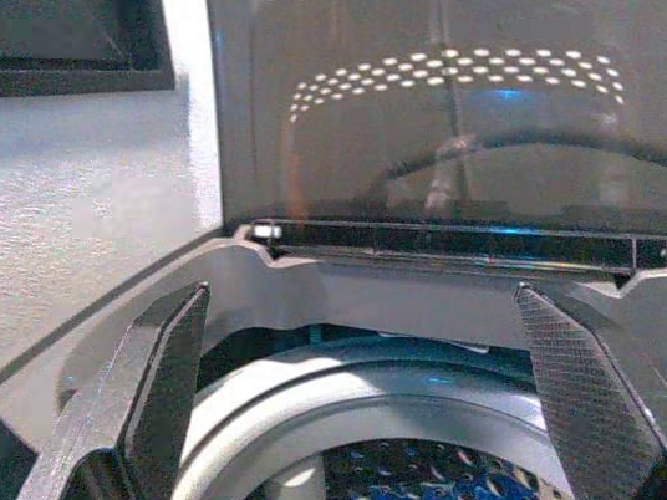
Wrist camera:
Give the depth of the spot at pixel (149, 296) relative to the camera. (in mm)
391 mm.

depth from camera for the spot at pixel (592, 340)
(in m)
0.088 m.

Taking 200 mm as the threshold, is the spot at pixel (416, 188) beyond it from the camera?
Yep.

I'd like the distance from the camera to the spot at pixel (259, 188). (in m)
0.502 m.

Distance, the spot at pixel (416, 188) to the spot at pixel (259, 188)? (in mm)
155 mm.

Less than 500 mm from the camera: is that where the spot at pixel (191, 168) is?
Nope.

